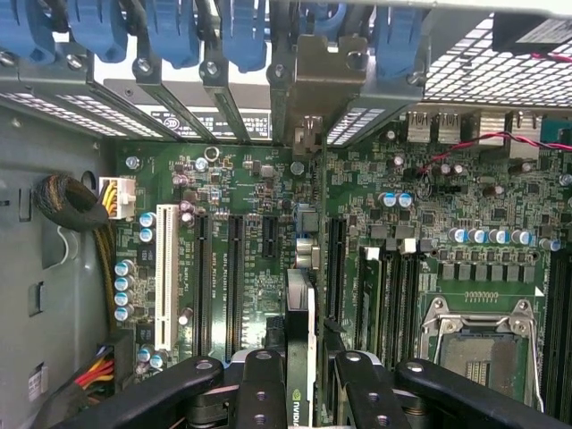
**Question:** What's the 3D distance the motherboard at (x=446, y=206) to the blue latches at (x=240, y=26)? In millimeters, please. Roughly is fine. Format: JSON
**Answer:** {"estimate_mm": 176}

**Question:** i need the depth for the blue latches at (x=240, y=26)
In millimeters, please. Roughly is fine. Format: JSON
**Answer:** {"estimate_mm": 91}

**Question:** Can you measure the surface at (x=378, y=302) to the dull metal bracket at (x=314, y=85)? In millimeters, please. Roughly is fine. Format: JSON
**Answer:** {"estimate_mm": 157}

**Question:** how far away is the surface at (x=207, y=38) from the surface at (x=535, y=45)
In millimeters, please. Roughly is fine. Format: JSON
**Answer:** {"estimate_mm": 87}

**Question:** Looking at this photo, what's the depth of the dull metal bracket at (x=314, y=85)? In millimeters, please. Roughly is fine. Format: JSON
**Answer:** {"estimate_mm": 103}

**Question:** Determine whether the surface at (x=207, y=38) is positioned farther from the camera than the surface at (x=378, y=302). Format: JSON
**Answer:** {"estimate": false}

**Question:** What's the depth to the motherboard at (x=446, y=206)? In millimeters, please. Roughly is fine. Format: JSON
**Answer:** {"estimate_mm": 220}

**Question:** The surface at (x=553, y=313) closer than 100 mm to the lens? Format: JSON
**Answer:** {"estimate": false}

